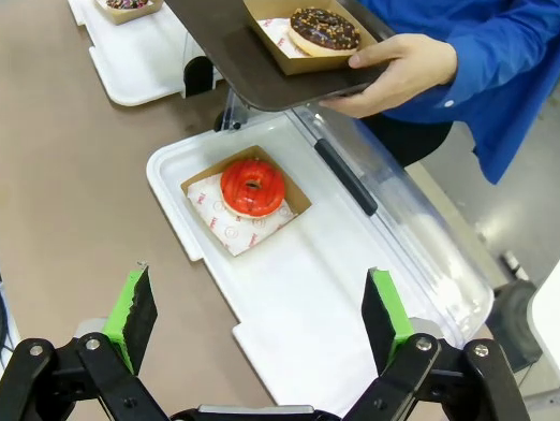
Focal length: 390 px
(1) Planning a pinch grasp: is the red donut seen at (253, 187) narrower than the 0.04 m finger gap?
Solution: no
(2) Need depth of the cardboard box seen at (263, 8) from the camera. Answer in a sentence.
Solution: It's 0.468 m away.
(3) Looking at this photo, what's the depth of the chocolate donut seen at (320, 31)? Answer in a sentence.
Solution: Its depth is about 0.455 m.
